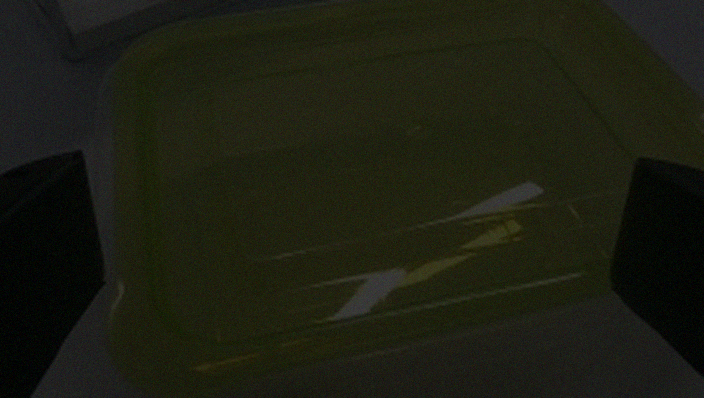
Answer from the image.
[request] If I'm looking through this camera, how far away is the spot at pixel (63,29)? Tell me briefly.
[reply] About 0.213 m.
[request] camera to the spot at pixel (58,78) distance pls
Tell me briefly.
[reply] Roughly 0.218 m from the viewpoint.
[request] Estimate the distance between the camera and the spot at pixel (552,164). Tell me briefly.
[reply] About 0.204 m from the camera.
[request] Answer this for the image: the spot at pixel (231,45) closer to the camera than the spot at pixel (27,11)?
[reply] Yep.
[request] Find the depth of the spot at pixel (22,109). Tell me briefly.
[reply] Maybe 0.207 m.
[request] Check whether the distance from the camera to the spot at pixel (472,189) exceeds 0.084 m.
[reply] Yep.
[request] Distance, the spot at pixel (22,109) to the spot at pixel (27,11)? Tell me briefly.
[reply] Close to 0.067 m.
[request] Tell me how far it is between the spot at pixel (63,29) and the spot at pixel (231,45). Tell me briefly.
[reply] 0.093 m or so.
